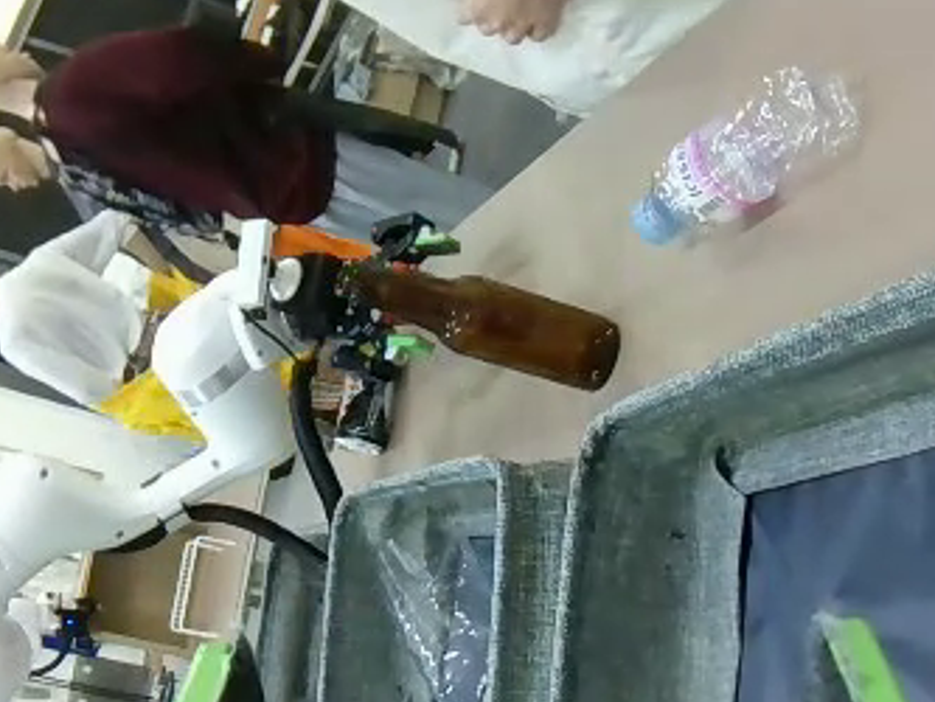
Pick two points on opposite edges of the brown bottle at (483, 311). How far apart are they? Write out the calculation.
Actual size ≈ 5.0 cm
Opposite edges: (469, 354), (493, 281)
Size in the image = √((493 - 469)² + (354 - 281)²) = 77 px
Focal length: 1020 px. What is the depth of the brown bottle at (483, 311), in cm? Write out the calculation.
Depth = focal length × actual size / size in the image = 1020 × 5.0 / 77 = 66.2 cm
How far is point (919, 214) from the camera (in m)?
0.456
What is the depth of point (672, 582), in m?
0.528
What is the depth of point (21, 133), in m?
2.666
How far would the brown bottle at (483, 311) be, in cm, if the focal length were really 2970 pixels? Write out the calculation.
Depth = focal length × actual size / size in the image = 2970 × 5.0 / 77 = 192.9 cm
